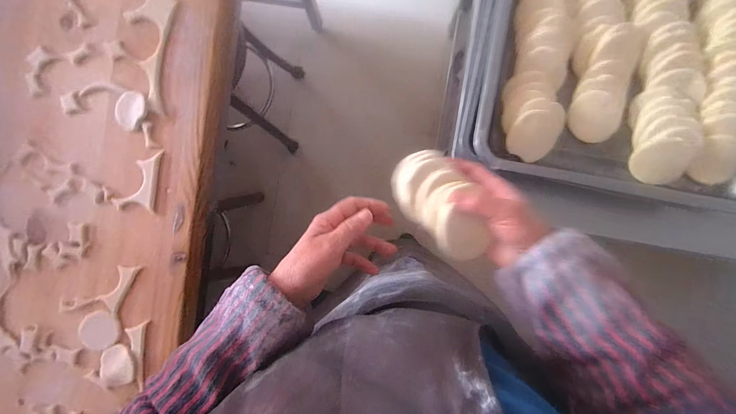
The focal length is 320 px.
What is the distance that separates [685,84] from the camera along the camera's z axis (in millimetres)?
431

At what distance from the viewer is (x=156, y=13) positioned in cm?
54.6

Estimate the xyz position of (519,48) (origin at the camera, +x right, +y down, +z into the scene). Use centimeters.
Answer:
(21.4, -22.4, 45.3)

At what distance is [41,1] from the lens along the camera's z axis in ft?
1.808

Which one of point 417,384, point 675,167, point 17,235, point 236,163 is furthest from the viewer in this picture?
point 236,163

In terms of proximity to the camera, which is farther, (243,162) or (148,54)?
(243,162)

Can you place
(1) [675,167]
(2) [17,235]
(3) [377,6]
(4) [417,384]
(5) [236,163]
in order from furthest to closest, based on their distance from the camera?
(3) [377,6] > (5) [236,163] > (2) [17,235] > (1) [675,167] > (4) [417,384]

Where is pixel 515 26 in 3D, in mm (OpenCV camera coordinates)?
(211, -258, 458)

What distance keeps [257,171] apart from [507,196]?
1129mm

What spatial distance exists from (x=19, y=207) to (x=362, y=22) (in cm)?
141.7

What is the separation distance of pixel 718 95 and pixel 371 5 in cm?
139.7

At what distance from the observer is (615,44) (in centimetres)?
43.1

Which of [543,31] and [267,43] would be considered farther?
[267,43]

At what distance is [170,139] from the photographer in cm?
55.0

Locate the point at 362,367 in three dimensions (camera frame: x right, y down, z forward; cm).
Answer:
(-0.4, 13.0, 26.0)

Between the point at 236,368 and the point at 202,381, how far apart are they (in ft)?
0.105

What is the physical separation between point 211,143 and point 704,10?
77.8 centimetres

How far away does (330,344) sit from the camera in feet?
0.979

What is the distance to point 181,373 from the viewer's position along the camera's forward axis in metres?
0.311

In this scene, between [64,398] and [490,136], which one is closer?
[490,136]

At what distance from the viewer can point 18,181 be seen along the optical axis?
1.809 ft

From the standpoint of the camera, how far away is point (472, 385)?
0.219 metres

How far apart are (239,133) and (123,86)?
2.251ft
